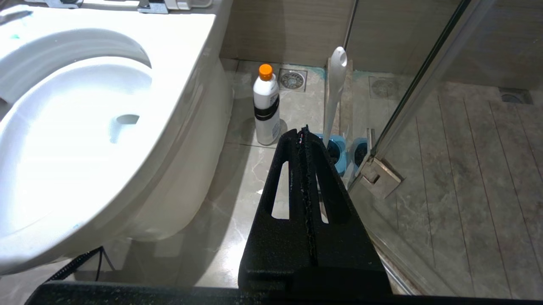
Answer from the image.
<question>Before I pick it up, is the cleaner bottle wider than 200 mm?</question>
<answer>No</answer>
